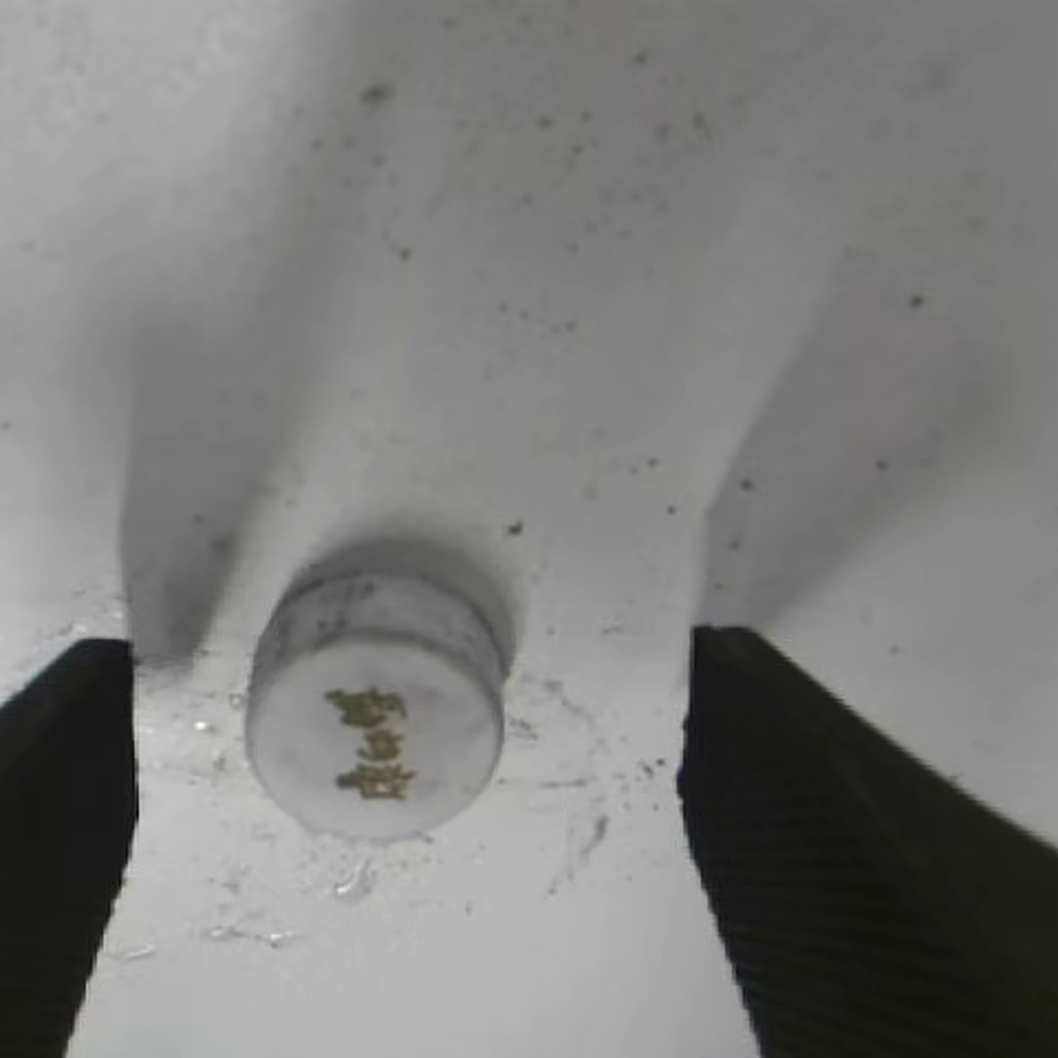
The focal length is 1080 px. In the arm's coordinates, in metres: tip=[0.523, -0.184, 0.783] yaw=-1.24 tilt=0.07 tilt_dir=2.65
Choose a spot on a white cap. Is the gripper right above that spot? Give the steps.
White cap: pixel (375, 732)
Going straight down, the gripper lands at: (416, 715)
Error right in the image ≈ -0.004 m
Error up in the image ≈ 0.001 m
Image right, in the arm's axes = (cos(yaw), sin(yaw)) = (cos(-1.24), sin(-1.24)) = (0.325, -0.946)
Image up, in the arm's axes = (-sin(yaw), cos(yaw)) = (0.946, 0.325)
Move = error right × image right + error up × image up = -0.004 × (0.325, -0.946) + 0.001 × (0.946, 0.325) = (0.000, 0.004) m
Target = tip + move = (0.523, -0.184) + (0.000, 0.004) = (0.523, -0.180) m
Distance to move = √(0.000² + 0.004²) = 0.004 m
Lined up (within 0.02 m)? 0.004 < 0.02, so yes
